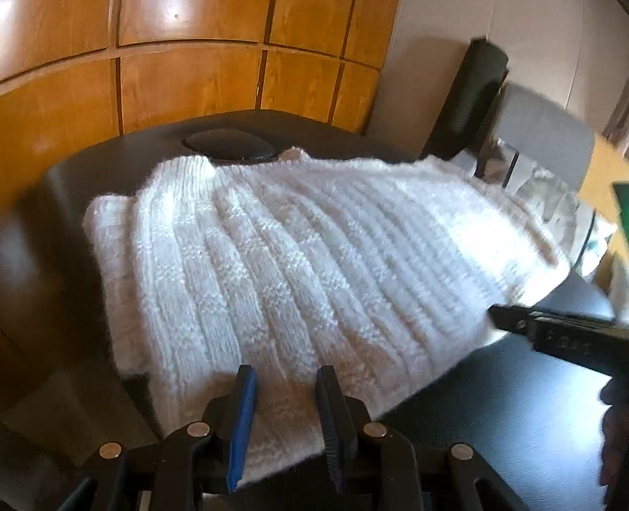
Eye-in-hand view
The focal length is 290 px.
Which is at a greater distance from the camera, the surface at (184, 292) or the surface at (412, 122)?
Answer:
the surface at (412, 122)
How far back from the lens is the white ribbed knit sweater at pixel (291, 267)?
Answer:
15.5 cm
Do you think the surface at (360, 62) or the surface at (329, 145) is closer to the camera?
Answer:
the surface at (329, 145)
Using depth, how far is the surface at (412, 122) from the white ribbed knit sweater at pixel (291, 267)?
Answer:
121.0 cm
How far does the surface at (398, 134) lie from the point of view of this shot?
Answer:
118.3 cm
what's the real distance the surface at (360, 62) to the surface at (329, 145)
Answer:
71.0 cm
